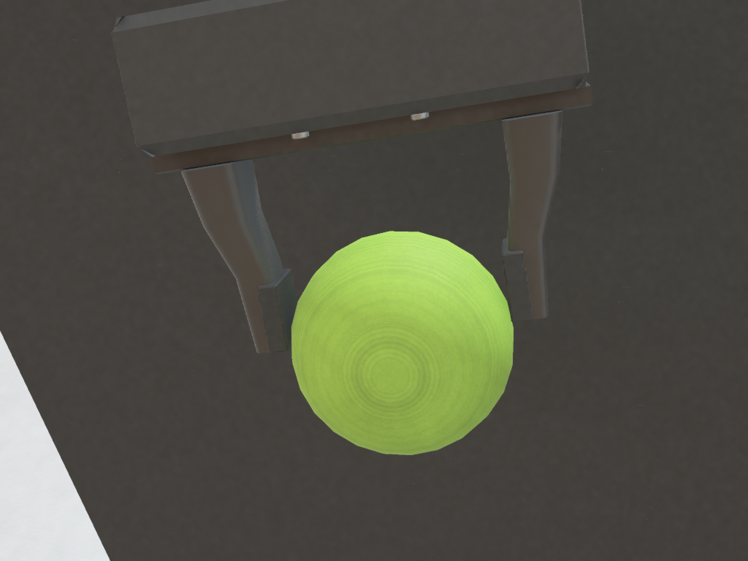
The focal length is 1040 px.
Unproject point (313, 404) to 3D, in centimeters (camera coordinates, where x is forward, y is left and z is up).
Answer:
(30.3, 1.8, -3.6)

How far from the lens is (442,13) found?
27.4 centimetres

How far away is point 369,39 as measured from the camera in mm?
278

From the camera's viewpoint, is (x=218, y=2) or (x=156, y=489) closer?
(x=218, y=2)

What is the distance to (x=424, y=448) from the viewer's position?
30.0cm

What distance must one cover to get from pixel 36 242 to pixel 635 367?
1.114ft

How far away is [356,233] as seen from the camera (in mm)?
484

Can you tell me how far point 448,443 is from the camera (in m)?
0.304

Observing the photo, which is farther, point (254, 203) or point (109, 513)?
point (109, 513)

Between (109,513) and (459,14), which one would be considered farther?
(109,513)

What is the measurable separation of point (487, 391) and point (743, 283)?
0.546 feet

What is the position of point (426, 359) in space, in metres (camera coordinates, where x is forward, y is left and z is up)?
(0.282, -0.014, -0.021)

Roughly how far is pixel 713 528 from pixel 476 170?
205mm

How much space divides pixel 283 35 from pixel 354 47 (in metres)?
0.020

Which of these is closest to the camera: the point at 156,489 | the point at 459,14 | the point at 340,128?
the point at 459,14

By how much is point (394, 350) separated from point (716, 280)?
188 millimetres

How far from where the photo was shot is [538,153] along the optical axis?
28.7 cm

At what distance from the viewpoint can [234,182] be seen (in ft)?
0.991

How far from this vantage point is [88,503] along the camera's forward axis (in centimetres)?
72.1

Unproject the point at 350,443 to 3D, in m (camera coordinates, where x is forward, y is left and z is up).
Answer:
(0.566, 0.013, -0.088)

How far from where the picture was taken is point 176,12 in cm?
28.5

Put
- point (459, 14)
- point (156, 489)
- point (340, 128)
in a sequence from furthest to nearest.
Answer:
point (156, 489), point (340, 128), point (459, 14)

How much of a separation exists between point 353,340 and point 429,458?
274 mm
